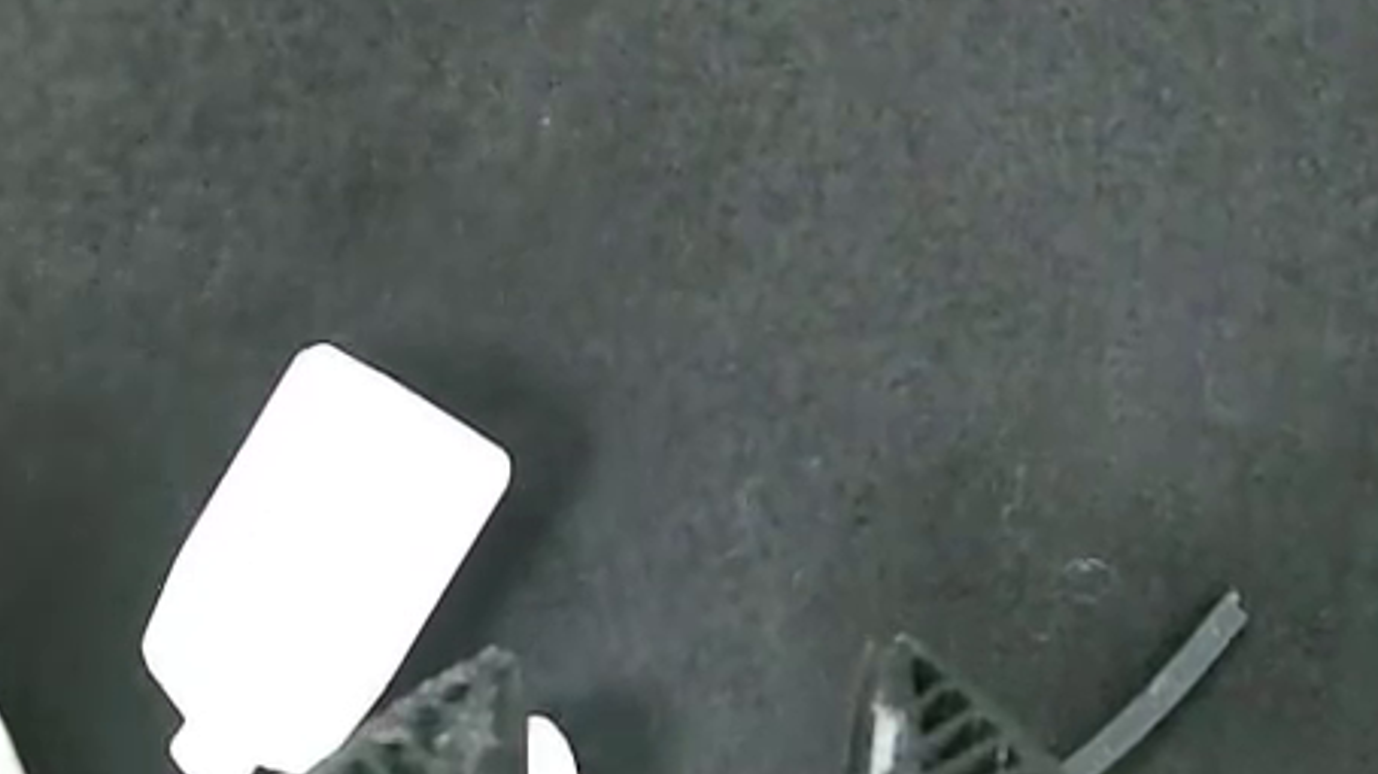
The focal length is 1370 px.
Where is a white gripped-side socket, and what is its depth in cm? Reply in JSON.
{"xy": [353, 502], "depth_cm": 17.4}
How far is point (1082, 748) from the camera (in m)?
0.19
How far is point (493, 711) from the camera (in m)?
0.13
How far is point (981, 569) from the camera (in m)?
0.19
